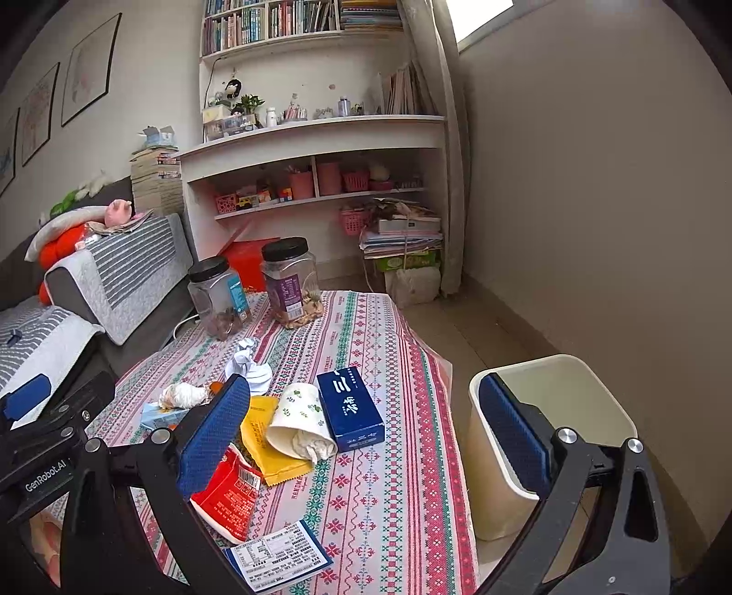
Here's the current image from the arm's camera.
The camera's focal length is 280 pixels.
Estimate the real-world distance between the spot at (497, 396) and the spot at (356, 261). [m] 1.404 metres.
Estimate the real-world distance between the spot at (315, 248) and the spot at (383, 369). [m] 1.099 metres.
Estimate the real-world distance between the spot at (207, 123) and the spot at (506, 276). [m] 1.381 metres.
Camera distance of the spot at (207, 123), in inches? 36.1 inches.
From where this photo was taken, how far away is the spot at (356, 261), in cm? 147.3 centimetres.
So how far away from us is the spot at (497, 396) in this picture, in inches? 3.6 inches.
